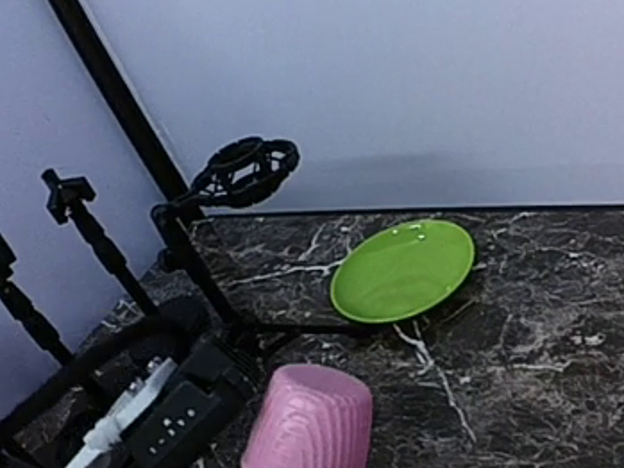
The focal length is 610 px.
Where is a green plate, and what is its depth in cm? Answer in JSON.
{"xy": [413, 265], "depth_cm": 62.5}
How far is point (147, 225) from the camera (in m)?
0.944
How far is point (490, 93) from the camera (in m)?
0.600
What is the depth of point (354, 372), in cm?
54.3
